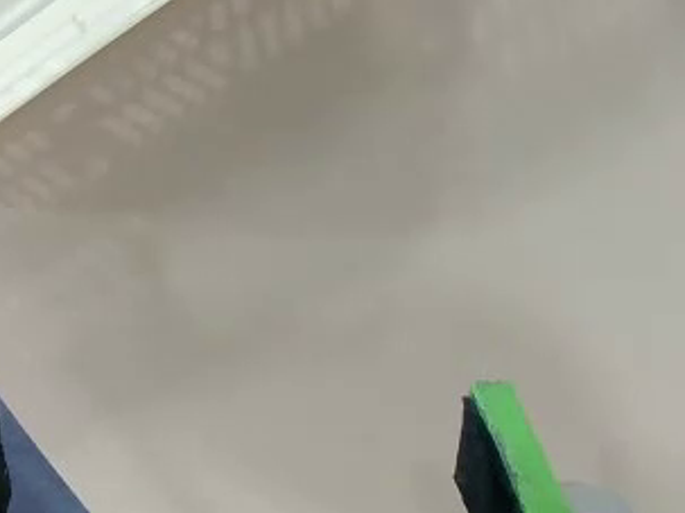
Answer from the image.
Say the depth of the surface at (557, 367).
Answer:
Estimated at 14.8 inches.
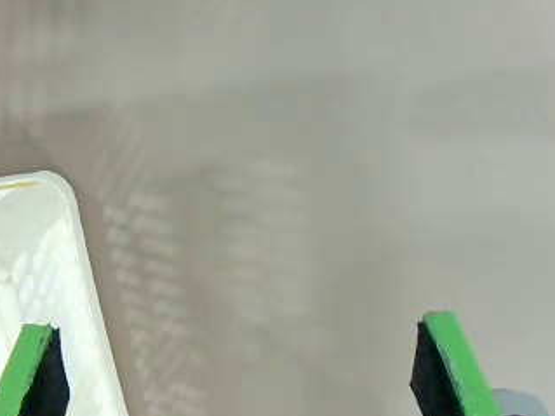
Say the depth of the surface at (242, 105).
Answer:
Estimated at 11.1 inches.
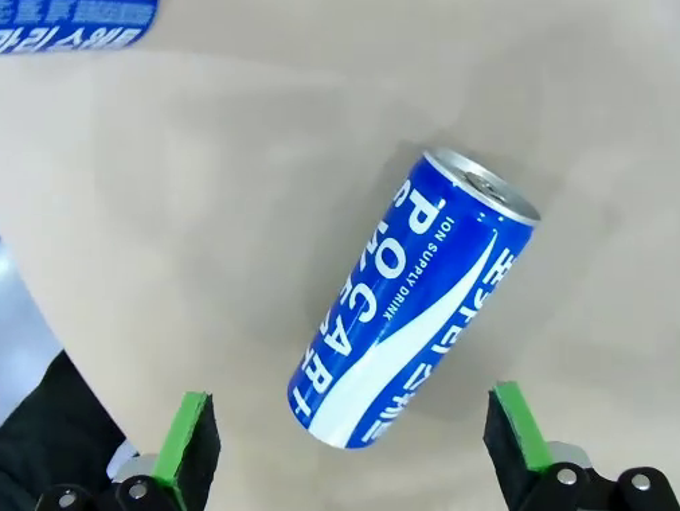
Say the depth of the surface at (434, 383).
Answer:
Estimated at 9.5 inches.
